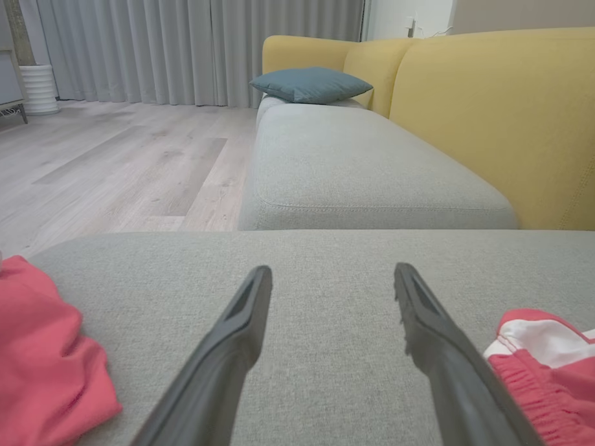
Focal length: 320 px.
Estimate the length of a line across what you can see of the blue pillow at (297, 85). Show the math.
Real size ~ 63.3 cm
Endpoints: (252, 85), (371, 85)
Apparent size = 371 - 252 = 119 px
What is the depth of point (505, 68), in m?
0.750
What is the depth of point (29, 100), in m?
2.323
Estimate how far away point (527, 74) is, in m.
0.679
